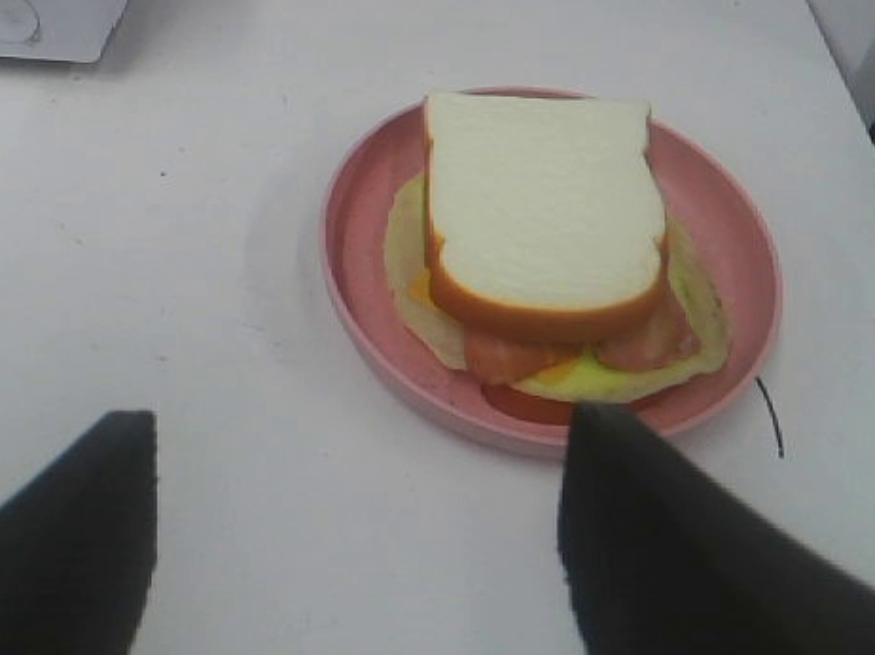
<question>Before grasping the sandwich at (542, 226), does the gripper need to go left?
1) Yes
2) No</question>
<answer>2</answer>
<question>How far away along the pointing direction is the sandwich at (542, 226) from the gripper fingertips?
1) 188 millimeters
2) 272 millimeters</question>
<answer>2</answer>
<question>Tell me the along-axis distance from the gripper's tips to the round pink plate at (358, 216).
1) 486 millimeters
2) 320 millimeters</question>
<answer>2</answer>
